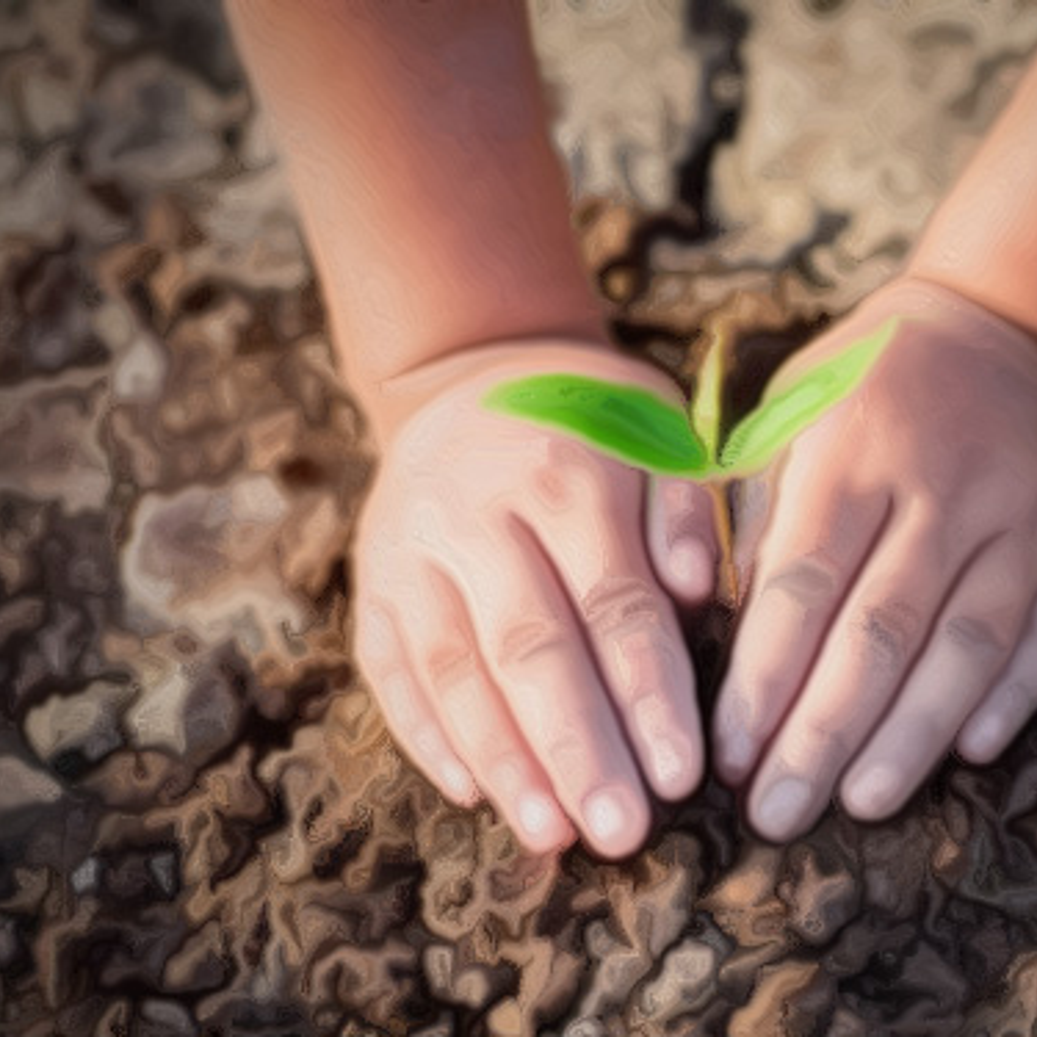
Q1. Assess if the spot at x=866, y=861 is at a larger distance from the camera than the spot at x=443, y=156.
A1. No.

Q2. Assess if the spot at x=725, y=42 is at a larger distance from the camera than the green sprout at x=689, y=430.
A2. Yes.

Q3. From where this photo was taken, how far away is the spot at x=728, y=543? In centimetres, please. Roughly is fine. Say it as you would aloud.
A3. Forty-four centimetres.

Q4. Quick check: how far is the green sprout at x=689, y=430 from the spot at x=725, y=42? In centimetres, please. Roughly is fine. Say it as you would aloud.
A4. Sixteen centimetres.

